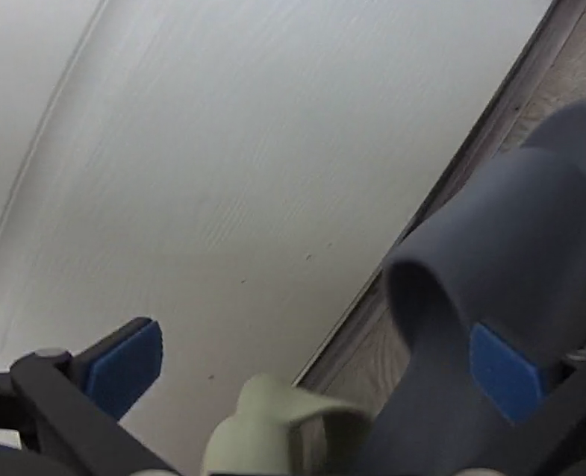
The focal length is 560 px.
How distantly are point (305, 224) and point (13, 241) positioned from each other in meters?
0.240

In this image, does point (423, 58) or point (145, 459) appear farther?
point (423, 58)

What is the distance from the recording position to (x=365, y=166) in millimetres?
395

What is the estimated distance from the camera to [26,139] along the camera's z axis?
38.8 centimetres

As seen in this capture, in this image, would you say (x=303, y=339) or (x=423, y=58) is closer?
(x=423, y=58)

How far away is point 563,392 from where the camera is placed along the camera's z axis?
0.080 metres

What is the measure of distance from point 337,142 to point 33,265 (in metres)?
0.265

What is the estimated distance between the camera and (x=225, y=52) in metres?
0.366

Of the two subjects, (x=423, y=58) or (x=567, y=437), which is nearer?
(x=567, y=437)

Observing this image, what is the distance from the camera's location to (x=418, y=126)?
1.262ft

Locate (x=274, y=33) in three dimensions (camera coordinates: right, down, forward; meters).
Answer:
(-0.014, -0.139, 0.361)

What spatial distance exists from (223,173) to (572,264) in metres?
0.260

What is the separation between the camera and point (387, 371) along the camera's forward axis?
1.198 feet

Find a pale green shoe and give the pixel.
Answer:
[281,430]

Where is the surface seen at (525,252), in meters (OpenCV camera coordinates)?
(0.088, 0.007, 0.197)

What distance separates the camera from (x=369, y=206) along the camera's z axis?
406 mm

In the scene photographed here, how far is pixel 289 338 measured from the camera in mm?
446

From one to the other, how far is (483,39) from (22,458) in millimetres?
383

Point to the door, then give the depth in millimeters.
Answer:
(86, 5), 353 millimeters
